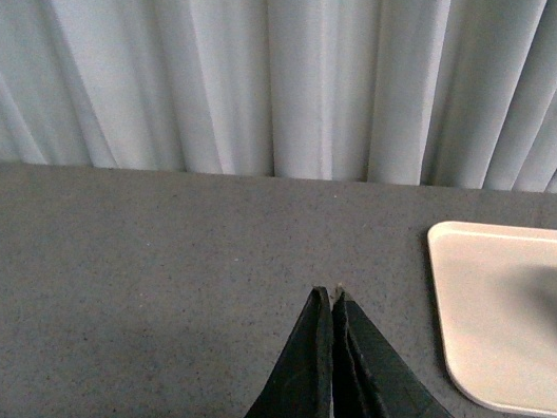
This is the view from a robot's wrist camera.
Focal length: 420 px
In this photo, does pixel (229, 375) lie less than 0.5 meters from the point the shot was taken from?
=> yes
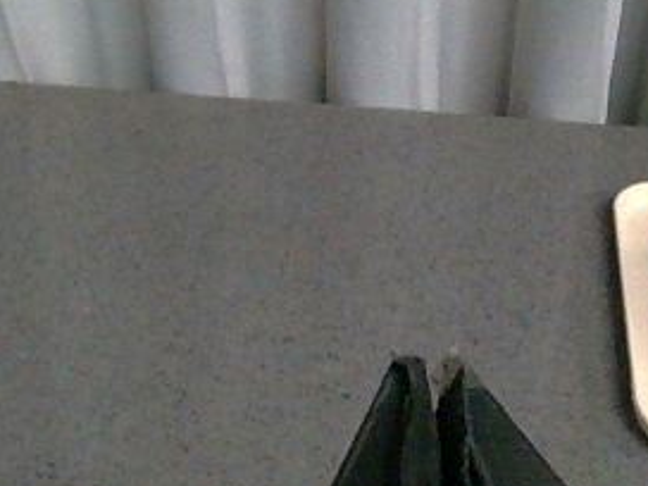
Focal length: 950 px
In this photo, does pixel (487, 117) lie less than 0.33 meters from the point the shot was taken from?
=> no
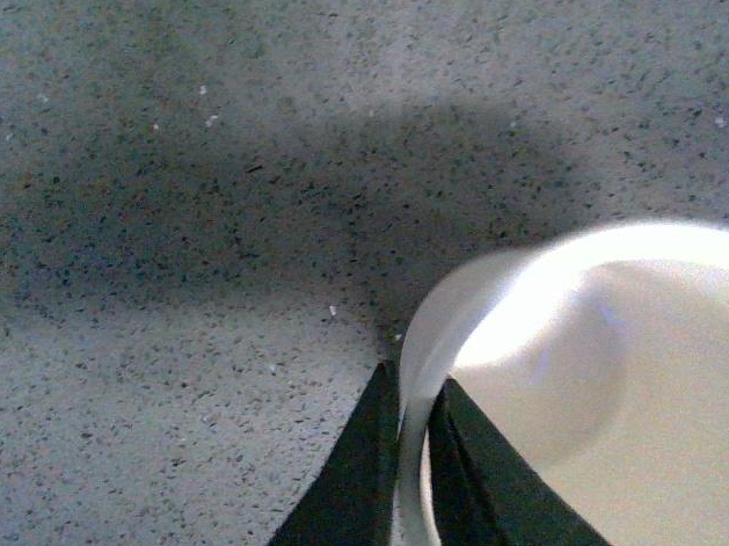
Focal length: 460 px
In this photo, does pixel (410, 388) lie less than 0.2 meters from the point the shot was taken from?
=> yes
